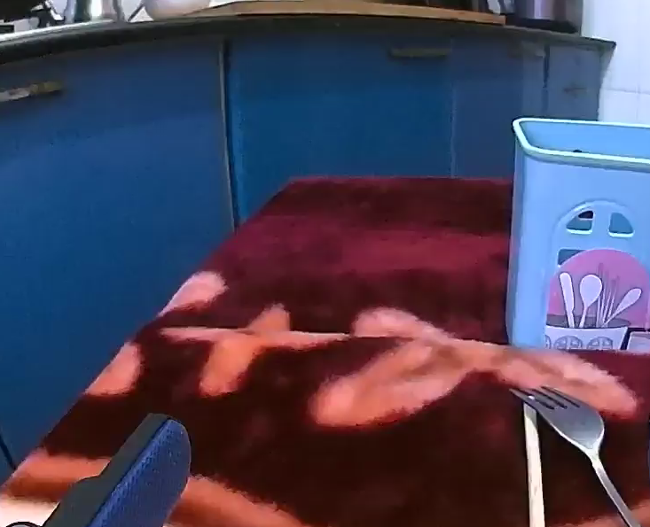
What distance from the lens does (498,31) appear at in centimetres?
96.6

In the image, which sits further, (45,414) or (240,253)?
(45,414)

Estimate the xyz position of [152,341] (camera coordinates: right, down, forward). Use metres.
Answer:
(-0.095, 0.041, 0.286)

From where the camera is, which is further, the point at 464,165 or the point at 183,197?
the point at 464,165

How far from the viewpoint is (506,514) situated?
16.0cm

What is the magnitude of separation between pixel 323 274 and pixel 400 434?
16.8 centimetres

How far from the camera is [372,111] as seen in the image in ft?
2.705

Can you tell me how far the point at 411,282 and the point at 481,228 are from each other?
11.1cm

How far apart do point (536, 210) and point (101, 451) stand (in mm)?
215

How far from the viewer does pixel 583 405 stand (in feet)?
0.622

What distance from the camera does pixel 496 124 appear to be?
3.504 feet

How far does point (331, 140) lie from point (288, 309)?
0.497 metres

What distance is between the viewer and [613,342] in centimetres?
24.6

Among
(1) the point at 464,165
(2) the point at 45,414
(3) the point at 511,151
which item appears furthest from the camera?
(3) the point at 511,151

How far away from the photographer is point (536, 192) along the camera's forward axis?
22.8 cm

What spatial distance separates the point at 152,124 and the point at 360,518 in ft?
1.754

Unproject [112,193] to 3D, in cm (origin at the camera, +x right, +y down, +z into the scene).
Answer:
(-24.3, -7.7, 58.5)

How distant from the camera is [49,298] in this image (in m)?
0.560

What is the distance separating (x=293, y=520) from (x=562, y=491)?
92 millimetres

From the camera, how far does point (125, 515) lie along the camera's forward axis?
82mm

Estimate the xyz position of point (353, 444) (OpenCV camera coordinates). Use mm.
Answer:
(9, 69, 202)

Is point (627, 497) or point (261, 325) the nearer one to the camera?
point (627, 497)

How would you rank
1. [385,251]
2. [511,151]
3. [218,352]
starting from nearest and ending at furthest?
[218,352] < [385,251] < [511,151]
